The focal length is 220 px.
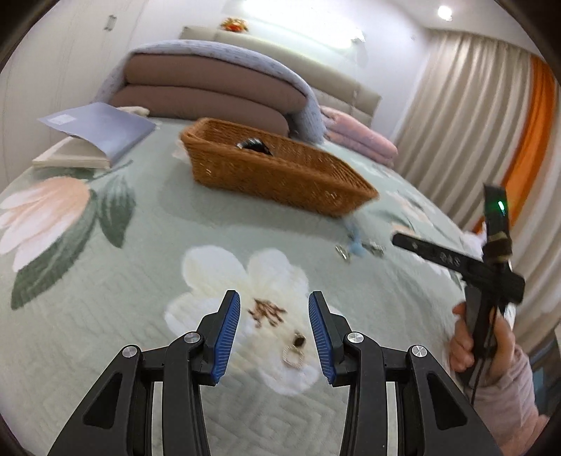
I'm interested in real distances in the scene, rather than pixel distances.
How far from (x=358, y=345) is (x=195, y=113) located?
70.2 centimetres

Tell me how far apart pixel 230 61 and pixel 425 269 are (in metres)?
0.753

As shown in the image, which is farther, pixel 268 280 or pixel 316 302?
pixel 268 280

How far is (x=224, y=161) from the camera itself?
9.09 inches

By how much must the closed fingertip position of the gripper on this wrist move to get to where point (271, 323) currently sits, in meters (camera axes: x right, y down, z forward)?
(-0.003, 0.026, 0.019)

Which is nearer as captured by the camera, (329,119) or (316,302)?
(316,302)

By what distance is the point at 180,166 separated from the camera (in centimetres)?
29.1

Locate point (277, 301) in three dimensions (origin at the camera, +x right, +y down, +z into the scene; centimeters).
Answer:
(0.1, 4.9, 16.7)

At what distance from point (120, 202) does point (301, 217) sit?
0.224 m

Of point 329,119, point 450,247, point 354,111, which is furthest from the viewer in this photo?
point 354,111

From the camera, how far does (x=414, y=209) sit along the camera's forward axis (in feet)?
2.153

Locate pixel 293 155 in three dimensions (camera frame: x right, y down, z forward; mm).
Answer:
(34, -166, 401)

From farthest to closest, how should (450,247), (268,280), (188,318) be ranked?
(450,247) > (268,280) > (188,318)

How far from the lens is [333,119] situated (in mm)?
1221

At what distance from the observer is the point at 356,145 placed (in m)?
1.310

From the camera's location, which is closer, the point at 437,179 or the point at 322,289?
the point at 322,289

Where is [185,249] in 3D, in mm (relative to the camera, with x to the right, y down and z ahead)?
(-78, 8, 174)

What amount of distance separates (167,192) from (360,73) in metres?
2.306

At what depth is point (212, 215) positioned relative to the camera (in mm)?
224

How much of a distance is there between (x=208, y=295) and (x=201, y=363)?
8.2 centimetres

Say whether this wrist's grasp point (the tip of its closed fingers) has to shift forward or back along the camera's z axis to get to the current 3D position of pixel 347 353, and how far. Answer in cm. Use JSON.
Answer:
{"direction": "back", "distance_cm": 6.0}

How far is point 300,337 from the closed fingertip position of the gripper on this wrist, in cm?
3.8

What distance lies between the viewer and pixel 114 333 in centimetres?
9.8

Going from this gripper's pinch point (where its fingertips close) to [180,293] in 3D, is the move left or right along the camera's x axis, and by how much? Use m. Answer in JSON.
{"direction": "left", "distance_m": 0.068}

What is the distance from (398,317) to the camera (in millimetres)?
196

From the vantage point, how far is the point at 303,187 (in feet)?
0.891

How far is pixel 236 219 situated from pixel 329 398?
0.192 meters
